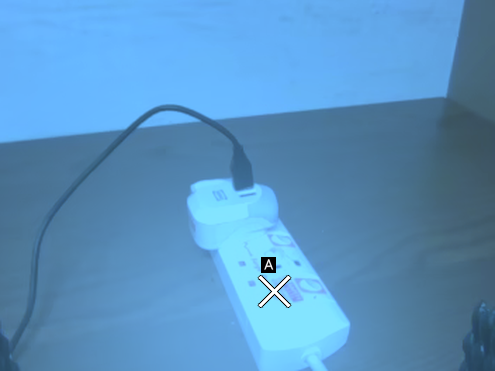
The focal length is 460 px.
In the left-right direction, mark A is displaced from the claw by 3.0 cm right.
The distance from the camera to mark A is 30.9 cm.
